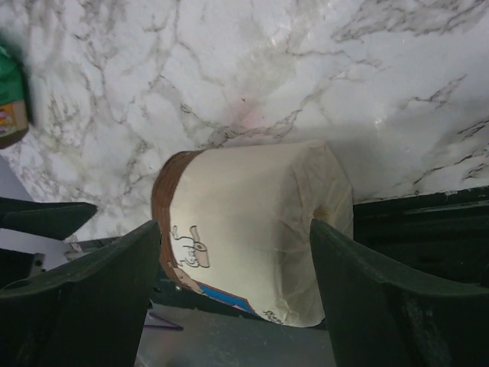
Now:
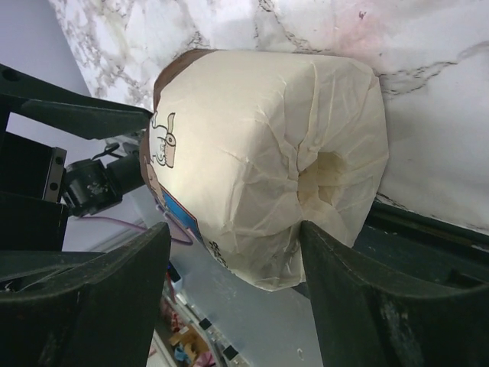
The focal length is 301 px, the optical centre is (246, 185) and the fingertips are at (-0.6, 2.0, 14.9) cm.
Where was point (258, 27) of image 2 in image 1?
[185, 124]
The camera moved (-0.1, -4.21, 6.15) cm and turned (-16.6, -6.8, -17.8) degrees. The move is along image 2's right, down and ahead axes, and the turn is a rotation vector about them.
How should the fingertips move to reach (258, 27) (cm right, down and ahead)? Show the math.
In image 1: (185, 124)
Lens distortion: small, but the point shifts too little to triangulate reliably
Depth ≈ 20.0 cm
Right of the camera = (x - centre x) * depth / focal length = (258 - 246) * 20.0 / 301 = 0.8 cm
Down from the camera = (y - centre y) * depth / focal length = (27 - 185) * 20.0 / 301 = -10.5 cm
Offset = (right, down, depth) - fingertips = (0.8, -10.5, 20.0) - (-0.6, 2.0, 14.9) = (1.4, -12.5, 5.1) cm
If I closed now, would that point be between the fingertips? no
